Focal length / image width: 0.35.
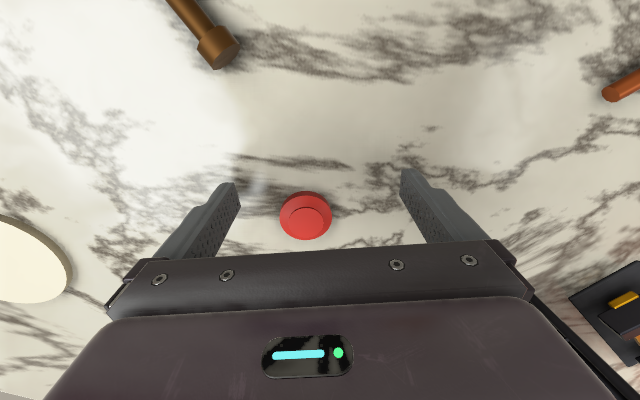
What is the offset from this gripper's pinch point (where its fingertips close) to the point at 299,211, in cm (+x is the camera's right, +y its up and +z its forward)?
(-1.3, -1.6, 0.8)

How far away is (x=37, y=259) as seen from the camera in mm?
187

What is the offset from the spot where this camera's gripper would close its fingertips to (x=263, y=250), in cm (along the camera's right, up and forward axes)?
(-4.7, -5.1, 4.0)

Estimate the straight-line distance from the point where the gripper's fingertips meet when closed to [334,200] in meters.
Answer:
0.026

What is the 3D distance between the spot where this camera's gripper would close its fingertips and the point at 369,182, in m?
0.042

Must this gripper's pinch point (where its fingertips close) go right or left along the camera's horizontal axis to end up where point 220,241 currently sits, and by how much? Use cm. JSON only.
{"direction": "left", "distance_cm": 5.4}

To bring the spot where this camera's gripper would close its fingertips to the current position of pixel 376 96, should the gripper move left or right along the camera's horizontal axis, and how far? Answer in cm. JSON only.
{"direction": "right", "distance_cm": 3.7}

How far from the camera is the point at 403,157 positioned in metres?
0.172

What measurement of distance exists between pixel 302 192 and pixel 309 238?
0.038 m

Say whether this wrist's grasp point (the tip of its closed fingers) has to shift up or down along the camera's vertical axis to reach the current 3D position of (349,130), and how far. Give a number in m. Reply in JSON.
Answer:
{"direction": "up", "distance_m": 0.039}

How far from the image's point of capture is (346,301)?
62mm

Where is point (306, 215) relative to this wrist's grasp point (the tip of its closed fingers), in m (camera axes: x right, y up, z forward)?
(-0.008, -0.019, 0.010)

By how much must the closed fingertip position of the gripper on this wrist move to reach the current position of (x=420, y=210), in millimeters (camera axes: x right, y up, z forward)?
(55, -13, -36)

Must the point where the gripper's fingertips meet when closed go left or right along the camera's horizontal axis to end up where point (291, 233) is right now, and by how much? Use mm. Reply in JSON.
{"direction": "left", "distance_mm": 21}

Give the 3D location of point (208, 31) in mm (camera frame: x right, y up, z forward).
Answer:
(-54, 82, 116)

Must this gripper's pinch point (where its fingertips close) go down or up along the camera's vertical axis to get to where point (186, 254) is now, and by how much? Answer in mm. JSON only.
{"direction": "down", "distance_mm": 31}

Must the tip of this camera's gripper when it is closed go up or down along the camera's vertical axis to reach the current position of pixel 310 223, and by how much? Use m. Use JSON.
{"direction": "down", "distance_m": 0.025}

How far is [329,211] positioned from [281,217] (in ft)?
0.119

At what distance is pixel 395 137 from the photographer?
165 mm
